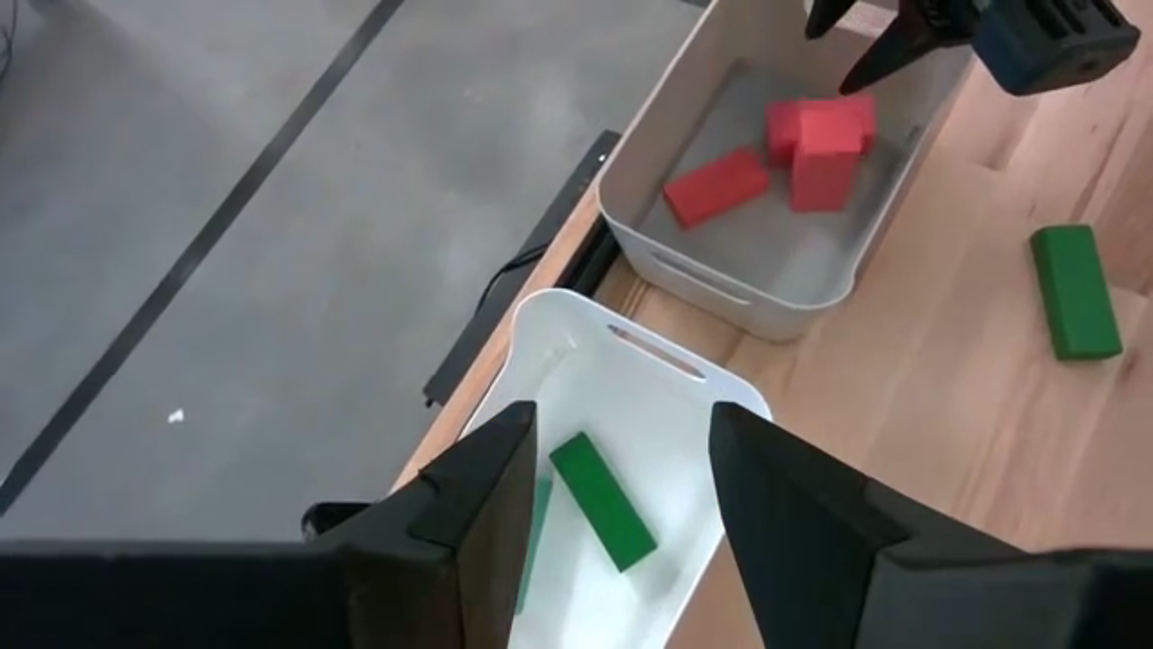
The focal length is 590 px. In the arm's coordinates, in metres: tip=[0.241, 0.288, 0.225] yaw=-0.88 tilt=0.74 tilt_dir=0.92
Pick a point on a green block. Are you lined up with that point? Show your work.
Green block: pixel (618, 525)
Going straight down, the gripper lands at: (689, 510)
Error right in the image ≈ -0.038 m
Error up in the image ≈ -0.008 m
Image right, in the arm's axes = (cos(yaw), sin(yaw)) = (cos(-0.88), sin(-0.88)) = (0.637, -0.771)
Image up, in the arm's axes = (-sin(yaw), cos(yaw)) = (0.771, 0.637)
Move = error right · image right + error up · image up = -0.038 · (0.637, -0.771) + (-0.008) · (0.771, 0.637) = (-0.030, 0.024) m
Goal = tip + move = (0.241, 0.288) + (-0.030, 0.024) = (0.211, 0.312) m
Distance to move = √((-0.030)² + 0.024²) = 0.038 m
Lined up (within 0.02 m)? 0.038 ≥ 0.02, so no
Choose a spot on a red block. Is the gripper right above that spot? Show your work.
Red block: pixel (714, 188)
Going straight down, the gripper lands at: (689, 510)
Error right in the image ≈ 0.030 m
Error up in the image ≈ 0.192 m
Image right, in the arm's axes = (cos(yaw), sin(yaw)) = (cos(-0.88), sin(-0.88)) = (0.637, -0.771)
Image up, in the arm's axes = (-sin(yaw), cos(yaw)) = (0.771, 0.637)
Move = error right · image right + error up · image up = 0.030 · (0.637, -0.771) + 0.192 · (0.771, 0.637) = (0.167, 0.099) m
Goal = tip + move = (0.241, 0.288) + (0.167, 0.099) = (0.408, 0.387) m
Distance to move = √(0.167² + 0.099²) = 0.194 m
Lined up (within 0.02 m)? 0.194 ≥ 0.02, so no
